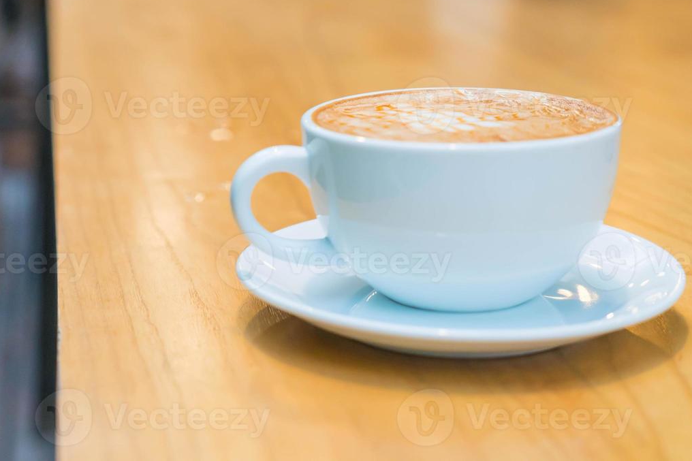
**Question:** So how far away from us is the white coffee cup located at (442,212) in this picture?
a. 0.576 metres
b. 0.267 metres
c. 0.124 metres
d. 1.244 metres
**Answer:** a.

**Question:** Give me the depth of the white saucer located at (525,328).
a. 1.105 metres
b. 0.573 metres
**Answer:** b.

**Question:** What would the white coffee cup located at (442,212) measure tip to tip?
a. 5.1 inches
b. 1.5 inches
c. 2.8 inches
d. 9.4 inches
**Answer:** a.

